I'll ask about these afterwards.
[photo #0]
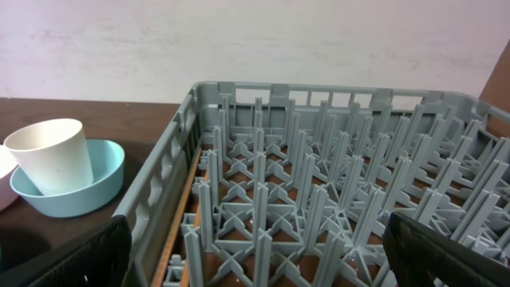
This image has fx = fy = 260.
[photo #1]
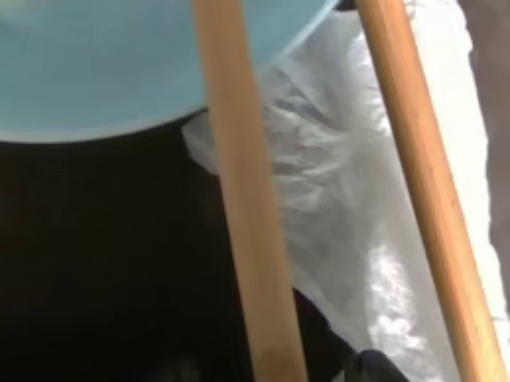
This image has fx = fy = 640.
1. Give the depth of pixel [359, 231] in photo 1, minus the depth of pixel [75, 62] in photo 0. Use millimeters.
-450mm
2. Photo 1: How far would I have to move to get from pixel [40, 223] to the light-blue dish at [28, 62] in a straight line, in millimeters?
about 35mm
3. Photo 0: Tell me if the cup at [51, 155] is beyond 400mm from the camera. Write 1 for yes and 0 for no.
0
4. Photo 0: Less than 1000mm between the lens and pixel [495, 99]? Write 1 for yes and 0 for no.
1
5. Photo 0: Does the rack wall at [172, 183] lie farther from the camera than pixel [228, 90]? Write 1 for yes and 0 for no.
0
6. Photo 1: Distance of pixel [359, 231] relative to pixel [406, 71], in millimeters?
about 35mm
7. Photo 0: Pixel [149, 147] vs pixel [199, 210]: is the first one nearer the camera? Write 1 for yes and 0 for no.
0
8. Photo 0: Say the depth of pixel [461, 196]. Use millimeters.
about 338mm
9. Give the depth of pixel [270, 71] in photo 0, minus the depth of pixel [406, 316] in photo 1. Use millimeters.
461mm
